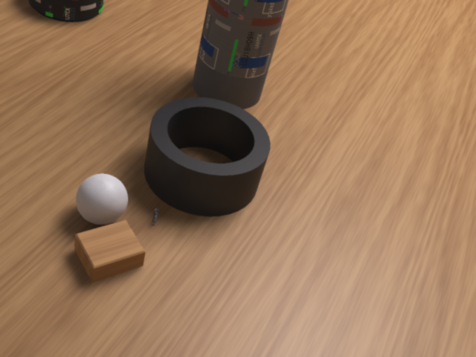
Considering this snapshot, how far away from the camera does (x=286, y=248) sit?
0.510 meters

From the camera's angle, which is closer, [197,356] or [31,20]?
[197,356]

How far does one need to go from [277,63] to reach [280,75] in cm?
2.5

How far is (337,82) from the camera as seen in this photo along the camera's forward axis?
0.724m

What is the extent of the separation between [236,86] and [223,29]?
63 mm

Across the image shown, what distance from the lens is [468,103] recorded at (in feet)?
2.481

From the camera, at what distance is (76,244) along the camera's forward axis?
45.3cm

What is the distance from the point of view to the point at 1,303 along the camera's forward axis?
0.417 m

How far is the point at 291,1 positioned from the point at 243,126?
0.379 metres

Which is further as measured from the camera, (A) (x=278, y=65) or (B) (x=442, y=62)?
(B) (x=442, y=62)

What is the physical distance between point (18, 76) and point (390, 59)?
460 mm

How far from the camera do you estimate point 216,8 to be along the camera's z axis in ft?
1.898

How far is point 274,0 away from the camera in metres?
0.563

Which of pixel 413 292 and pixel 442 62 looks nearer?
pixel 413 292

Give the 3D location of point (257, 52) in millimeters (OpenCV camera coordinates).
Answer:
(19, -123, 597)

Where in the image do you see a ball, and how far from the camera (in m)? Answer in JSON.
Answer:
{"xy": [101, 198], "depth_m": 0.460}

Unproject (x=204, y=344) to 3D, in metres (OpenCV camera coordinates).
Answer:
(-0.023, 0.116, 0.427)

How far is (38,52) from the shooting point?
64.0 centimetres
